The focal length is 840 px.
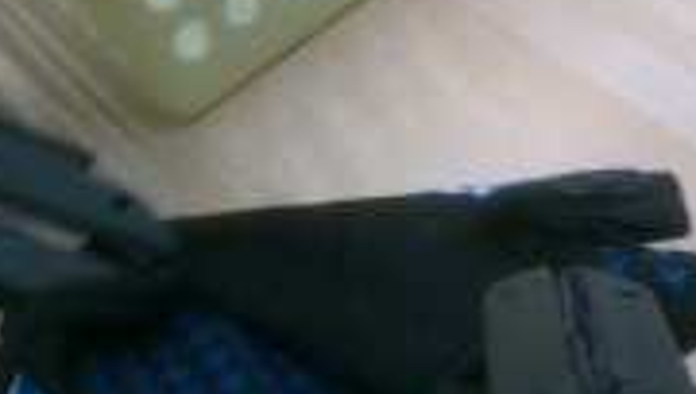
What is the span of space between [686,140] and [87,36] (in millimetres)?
174

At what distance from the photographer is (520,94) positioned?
8.22 inches

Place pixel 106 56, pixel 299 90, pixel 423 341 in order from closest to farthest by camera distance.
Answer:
pixel 423 341
pixel 299 90
pixel 106 56

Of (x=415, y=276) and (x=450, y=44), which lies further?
(x=450, y=44)

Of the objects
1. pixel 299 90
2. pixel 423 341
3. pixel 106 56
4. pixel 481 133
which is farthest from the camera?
pixel 106 56

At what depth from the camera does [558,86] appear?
0.207 m

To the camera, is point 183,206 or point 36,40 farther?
point 36,40

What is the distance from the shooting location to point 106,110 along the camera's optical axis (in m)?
0.244

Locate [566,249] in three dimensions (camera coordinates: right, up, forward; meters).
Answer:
(0.038, -0.009, 0.141)

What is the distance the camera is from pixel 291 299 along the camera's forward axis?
146mm

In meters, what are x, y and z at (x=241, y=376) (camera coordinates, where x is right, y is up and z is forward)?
(-0.017, -0.030, 0.143)

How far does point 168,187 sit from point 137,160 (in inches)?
0.56

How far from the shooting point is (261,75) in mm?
237

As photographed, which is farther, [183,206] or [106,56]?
[106,56]

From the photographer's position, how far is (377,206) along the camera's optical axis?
16.1cm

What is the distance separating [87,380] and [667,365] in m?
0.106

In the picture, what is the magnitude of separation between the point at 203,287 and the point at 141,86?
0.353 feet

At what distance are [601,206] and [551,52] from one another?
8.1 cm

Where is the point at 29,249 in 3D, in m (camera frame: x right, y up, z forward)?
(-0.046, -0.008, 0.131)

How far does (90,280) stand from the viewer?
135mm

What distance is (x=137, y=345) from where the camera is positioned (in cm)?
15.3

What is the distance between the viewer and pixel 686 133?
189 mm

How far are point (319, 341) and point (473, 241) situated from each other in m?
0.031
